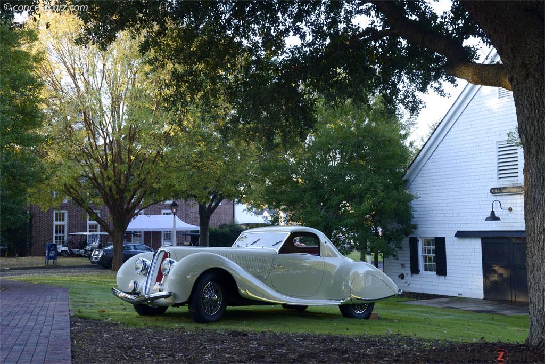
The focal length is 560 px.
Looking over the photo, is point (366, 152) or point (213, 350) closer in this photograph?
point (213, 350)

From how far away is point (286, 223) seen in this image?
72.3ft

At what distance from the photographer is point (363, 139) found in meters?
21.5

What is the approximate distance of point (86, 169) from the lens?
25.5 metres

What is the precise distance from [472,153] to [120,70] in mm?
14345

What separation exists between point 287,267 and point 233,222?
39642mm

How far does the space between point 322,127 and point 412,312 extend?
27.5 feet

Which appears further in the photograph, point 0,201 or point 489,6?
point 0,201

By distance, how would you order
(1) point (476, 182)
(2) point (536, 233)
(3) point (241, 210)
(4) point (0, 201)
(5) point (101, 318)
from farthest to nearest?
(3) point (241, 210) → (1) point (476, 182) → (4) point (0, 201) → (5) point (101, 318) → (2) point (536, 233)

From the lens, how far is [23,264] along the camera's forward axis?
35.2 metres

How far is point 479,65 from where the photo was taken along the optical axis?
7633 mm

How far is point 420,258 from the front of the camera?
22.6m

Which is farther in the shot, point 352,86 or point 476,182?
point 476,182

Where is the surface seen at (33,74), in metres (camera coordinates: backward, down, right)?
(-21.23, -4.06, -9.05)

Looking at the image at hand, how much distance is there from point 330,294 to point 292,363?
16.8 ft

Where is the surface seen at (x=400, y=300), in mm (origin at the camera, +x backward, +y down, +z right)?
(-20594, 4345, 4707)

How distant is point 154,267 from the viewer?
9867 millimetres

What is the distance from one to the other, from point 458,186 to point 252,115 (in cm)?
1265

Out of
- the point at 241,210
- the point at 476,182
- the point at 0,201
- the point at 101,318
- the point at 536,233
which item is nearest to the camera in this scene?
the point at 536,233

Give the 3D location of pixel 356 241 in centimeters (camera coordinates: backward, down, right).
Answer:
(-2106, 222, 317)

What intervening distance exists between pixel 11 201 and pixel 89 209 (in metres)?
9.44

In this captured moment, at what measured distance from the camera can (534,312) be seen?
6262 mm

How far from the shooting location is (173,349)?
6762 mm
